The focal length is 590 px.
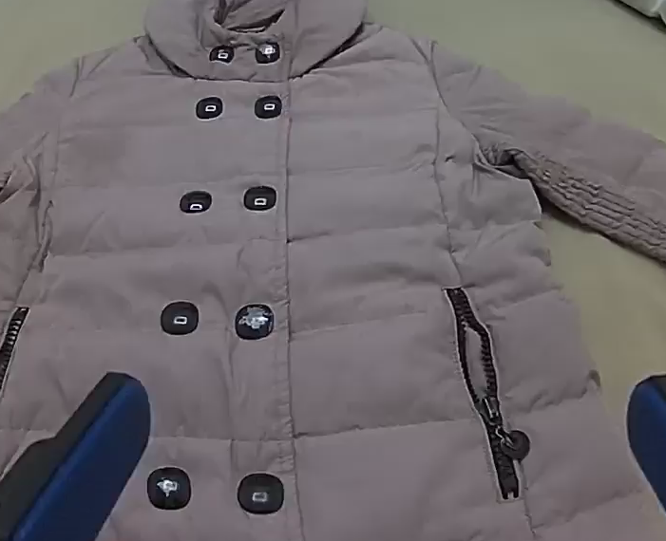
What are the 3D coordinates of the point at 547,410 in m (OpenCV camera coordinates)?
(0.128, 0.088, 0.330)

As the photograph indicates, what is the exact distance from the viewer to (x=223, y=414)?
13.12 inches

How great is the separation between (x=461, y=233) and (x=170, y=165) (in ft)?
0.77

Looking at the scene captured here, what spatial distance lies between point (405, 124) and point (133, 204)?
0.761ft

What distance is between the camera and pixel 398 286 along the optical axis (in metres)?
0.39

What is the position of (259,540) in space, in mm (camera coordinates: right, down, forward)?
(-41, 145, 287)

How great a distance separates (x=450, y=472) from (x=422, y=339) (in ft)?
0.29

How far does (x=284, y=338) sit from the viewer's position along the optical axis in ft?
1.20

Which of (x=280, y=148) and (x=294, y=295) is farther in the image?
(x=280, y=148)

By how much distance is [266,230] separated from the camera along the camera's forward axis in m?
0.42

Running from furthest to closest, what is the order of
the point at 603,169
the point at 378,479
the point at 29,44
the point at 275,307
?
the point at 29,44
the point at 603,169
the point at 275,307
the point at 378,479

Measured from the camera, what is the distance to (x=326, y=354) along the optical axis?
357 millimetres

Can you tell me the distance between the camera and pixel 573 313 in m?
0.37

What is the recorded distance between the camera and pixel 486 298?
1.247 ft

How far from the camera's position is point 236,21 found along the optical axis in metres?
0.58

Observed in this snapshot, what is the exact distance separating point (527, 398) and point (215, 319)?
20.3 centimetres

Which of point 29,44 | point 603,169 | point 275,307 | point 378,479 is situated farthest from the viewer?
point 29,44

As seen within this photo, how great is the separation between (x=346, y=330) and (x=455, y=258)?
0.10 meters

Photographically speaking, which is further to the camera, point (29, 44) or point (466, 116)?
point (29, 44)

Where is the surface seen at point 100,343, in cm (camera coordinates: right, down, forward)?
(-15.3, 5.0, 35.9)

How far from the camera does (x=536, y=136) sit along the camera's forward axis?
0.48 m

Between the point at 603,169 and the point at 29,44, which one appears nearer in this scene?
the point at 603,169

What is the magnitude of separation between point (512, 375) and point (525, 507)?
0.09 meters
